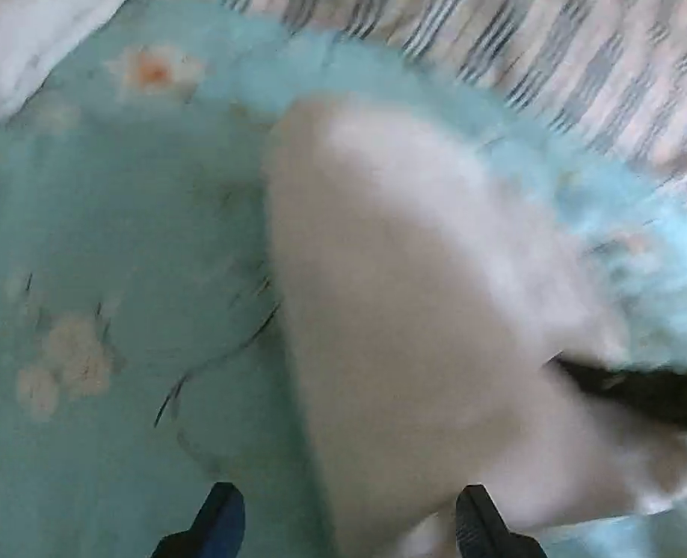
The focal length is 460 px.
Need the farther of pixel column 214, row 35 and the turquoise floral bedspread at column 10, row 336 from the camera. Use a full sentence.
Out of pixel column 214, row 35 and the turquoise floral bedspread at column 10, row 336, the one further from the camera is pixel column 214, row 35.

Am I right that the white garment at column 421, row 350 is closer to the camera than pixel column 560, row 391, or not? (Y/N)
Y

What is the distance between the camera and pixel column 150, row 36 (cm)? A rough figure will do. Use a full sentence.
Seen from the camera, pixel column 150, row 36 lies at a depth of 39 centimetres.

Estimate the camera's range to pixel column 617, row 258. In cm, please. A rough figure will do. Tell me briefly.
Pixel column 617, row 258 sits 46 centimetres from the camera.

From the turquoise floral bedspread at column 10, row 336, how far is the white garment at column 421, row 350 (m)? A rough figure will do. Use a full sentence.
A string stretched from the turquoise floral bedspread at column 10, row 336 to the white garment at column 421, row 350 would measure 0.18 metres.

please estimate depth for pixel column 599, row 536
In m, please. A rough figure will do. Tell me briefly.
Pixel column 599, row 536 is at a depth of 0.20 metres.

